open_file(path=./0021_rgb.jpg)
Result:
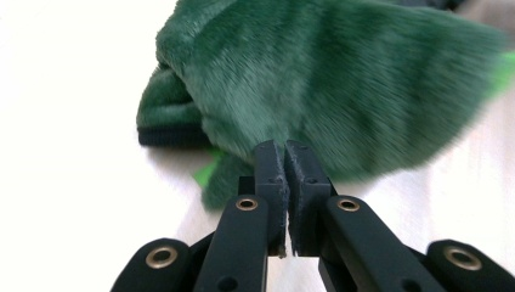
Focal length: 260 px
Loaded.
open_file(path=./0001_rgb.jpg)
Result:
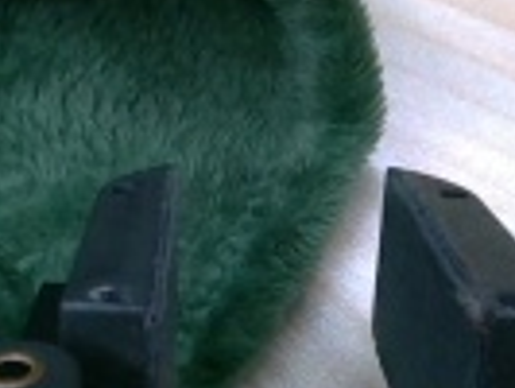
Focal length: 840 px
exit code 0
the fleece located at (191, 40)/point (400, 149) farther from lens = point (400, 149)
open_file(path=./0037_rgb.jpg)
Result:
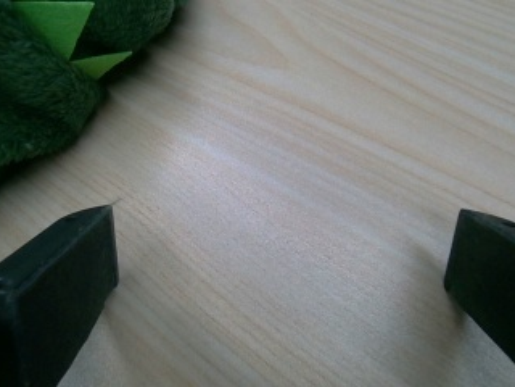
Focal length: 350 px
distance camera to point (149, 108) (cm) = 13
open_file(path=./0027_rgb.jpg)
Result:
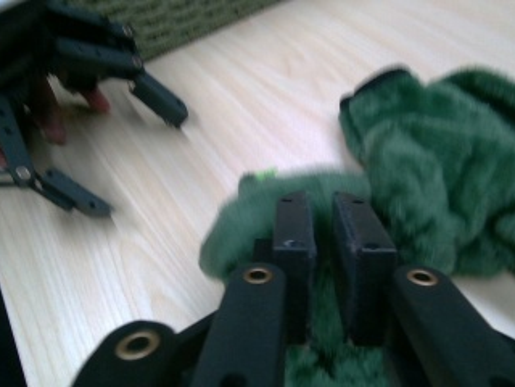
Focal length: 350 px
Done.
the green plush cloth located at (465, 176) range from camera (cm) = 16
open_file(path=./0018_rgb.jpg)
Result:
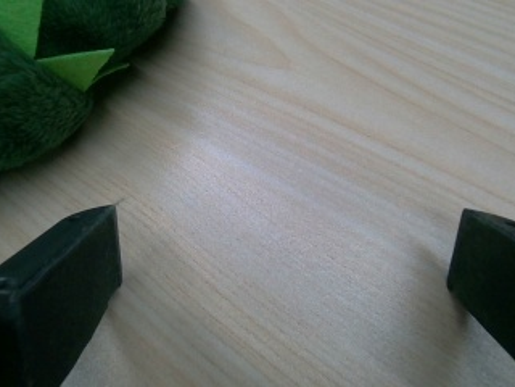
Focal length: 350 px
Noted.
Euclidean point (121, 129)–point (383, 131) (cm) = 9
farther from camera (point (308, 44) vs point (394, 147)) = point (308, 44)
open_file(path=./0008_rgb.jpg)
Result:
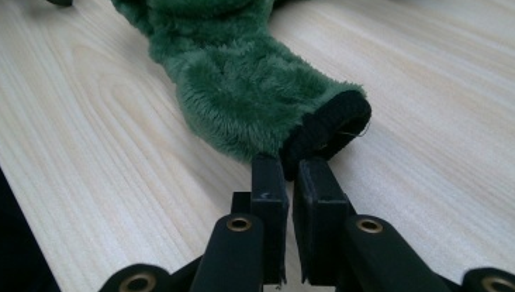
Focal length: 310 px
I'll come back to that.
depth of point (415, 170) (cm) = 13
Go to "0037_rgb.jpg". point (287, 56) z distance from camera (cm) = 14
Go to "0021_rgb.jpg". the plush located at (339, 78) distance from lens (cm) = 11
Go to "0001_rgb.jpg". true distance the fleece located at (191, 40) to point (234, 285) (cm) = 4
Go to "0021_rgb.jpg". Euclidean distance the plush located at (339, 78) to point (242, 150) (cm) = 5
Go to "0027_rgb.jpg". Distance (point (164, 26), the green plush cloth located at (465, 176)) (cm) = 26
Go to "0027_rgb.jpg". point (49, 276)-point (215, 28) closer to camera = point (49, 276)
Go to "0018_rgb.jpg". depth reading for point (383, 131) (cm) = 12
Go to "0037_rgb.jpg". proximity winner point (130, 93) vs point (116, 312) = point (116, 312)
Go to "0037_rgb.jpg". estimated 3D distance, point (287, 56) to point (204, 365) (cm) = 11
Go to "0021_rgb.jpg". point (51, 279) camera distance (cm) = 12
